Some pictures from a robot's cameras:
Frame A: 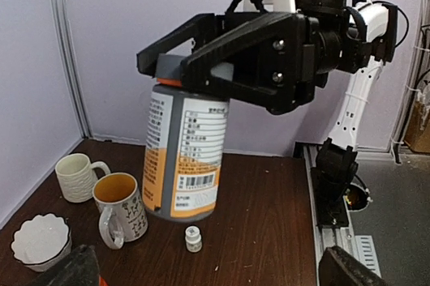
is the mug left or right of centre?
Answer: left
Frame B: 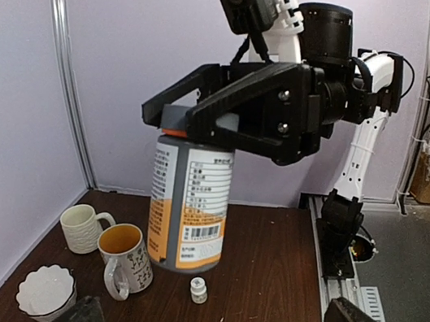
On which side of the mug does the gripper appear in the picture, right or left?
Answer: right
